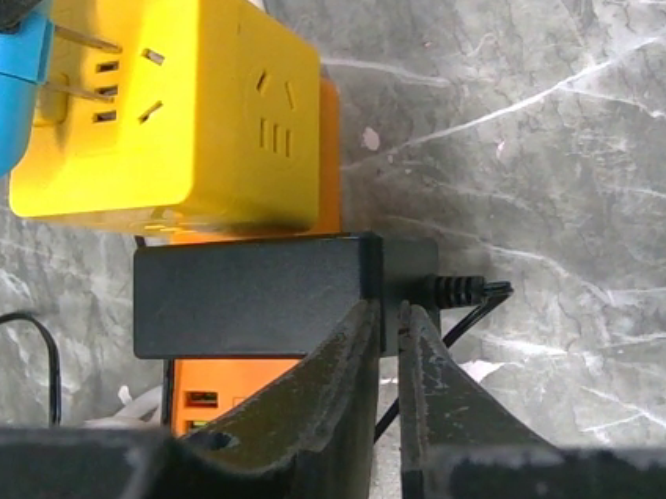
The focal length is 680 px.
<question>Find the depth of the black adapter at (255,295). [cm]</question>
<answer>16.9 cm</answer>
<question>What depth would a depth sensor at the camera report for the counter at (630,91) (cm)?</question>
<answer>20.1 cm</answer>
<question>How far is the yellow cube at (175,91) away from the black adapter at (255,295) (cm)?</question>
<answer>5.2 cm</answer>
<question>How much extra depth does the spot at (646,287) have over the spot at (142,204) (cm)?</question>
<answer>3.2 cm</answer>
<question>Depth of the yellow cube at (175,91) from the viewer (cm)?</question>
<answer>16.2 cm</answer>
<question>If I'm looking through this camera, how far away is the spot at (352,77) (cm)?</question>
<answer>24.5 cm</answer>
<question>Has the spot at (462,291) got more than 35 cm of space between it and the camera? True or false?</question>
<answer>false</answer>
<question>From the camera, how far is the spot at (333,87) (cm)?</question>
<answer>24.3 cm</answer>
